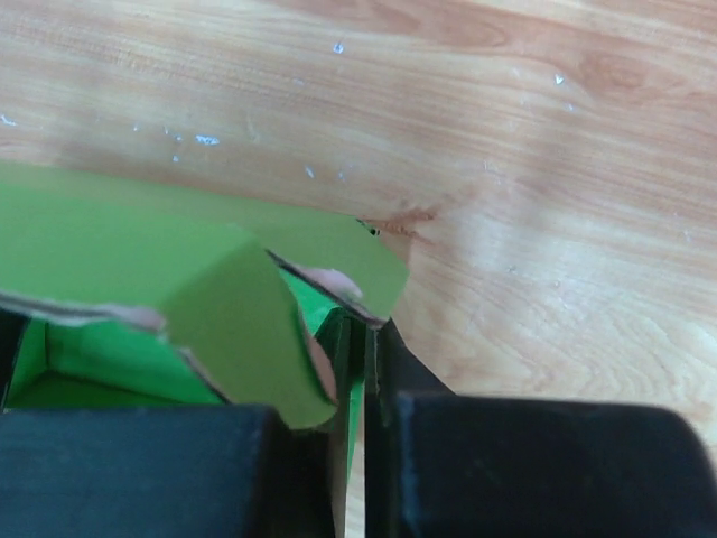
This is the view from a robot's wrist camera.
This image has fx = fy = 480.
<question>I'd like the distance from the camera to the surface at (10, 70).</question>
<answer>17.2 cm</answer>
<question>how far away is the surface at (527, 247) from the camera in this shot</question>
<answer>15.3 cm</answer>
<question>What's the depth to the surface at (391, 43)?</question>
<answer>15.0 cm</answer>
<question>Report the depth value at the surface at (334, 108).</question>
<answer>15.6 cm</answer>
<question>i need the depth for the surface at (373, 104)</question>
<answer>15.4 cm</answer>
<question>In this picture, how far from the camera is the surface at (417, 318)?</question>
<answer>16.2 cm</answer>
